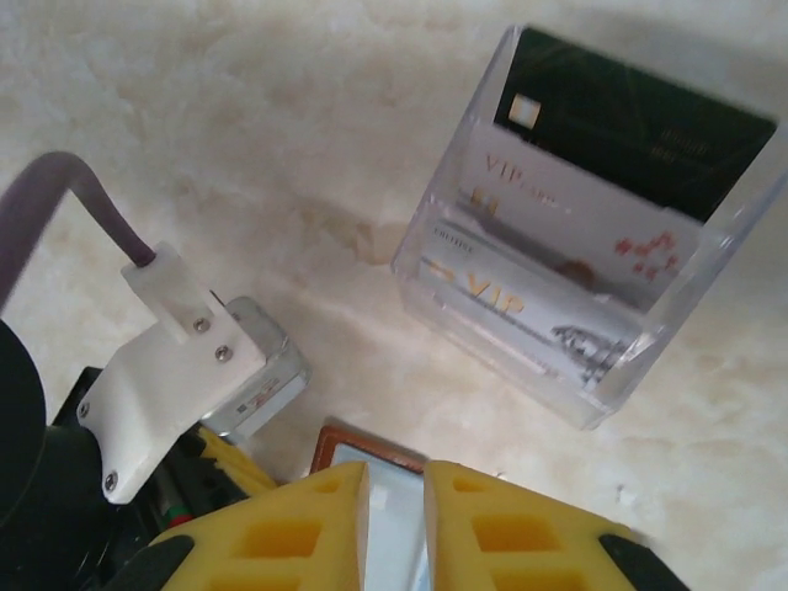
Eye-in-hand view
Teleop check — nudging the hand 24 cm forward, would it still be short of the card holder near (371, 447)?
Answer:
no
does the tool need to go right to center on the card holder near (371, 447)
Answer:
no
The gripper needs to line up with the white bracket near (174, 357); what side-to-side move does that take? In centimetres, please. Leave out the unit. Count right as positive.
Answer:
-7.7
So how far away from us is the white bracket near (174, 357) in this picture? In centimetres, please. Leave out the unit.
Answer:
16.8
